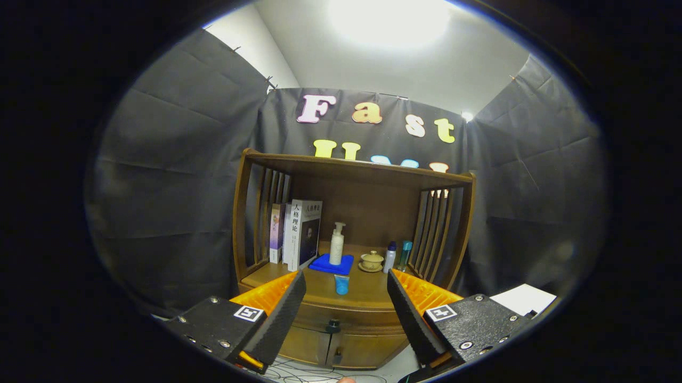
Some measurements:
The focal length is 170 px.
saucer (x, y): (366,270)
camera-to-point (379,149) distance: 120.5 centimetres
